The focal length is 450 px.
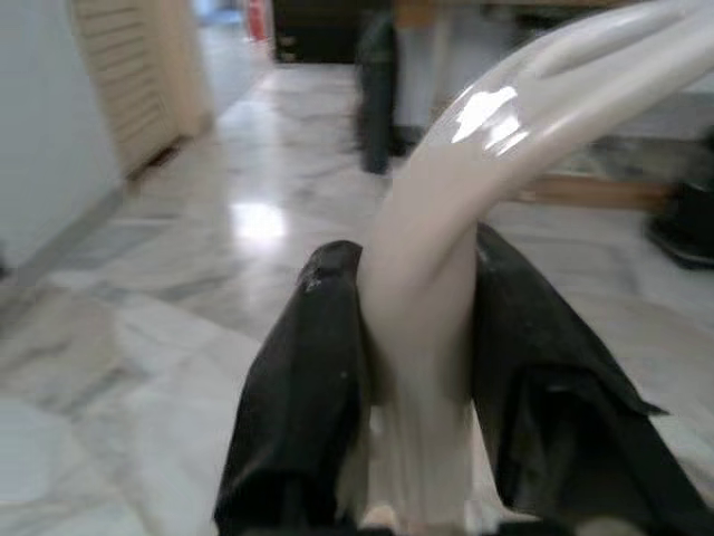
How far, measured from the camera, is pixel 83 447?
914 mm

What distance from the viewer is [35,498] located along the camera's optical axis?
84.5 cm

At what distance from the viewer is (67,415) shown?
0.968 metres

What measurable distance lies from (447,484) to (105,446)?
1034mm

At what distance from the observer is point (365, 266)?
0.069 m

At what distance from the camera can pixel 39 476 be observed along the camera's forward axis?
34.37 inches

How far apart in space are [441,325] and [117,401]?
1.117 meters

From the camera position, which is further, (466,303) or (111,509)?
(111,509)

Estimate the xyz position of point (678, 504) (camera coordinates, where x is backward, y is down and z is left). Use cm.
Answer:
(-7.4, 3.9, -5.2)

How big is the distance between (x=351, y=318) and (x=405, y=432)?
3.2 centimetres

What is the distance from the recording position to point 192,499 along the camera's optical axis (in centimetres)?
84.1

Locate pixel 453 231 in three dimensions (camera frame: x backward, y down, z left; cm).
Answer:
(-6.1, -0.4, -1.3)

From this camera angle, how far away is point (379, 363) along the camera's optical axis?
73mm

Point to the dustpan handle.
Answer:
(469, 201)

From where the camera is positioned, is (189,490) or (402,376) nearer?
(402,376)

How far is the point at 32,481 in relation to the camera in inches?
34.10

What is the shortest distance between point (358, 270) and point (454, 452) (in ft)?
0.145
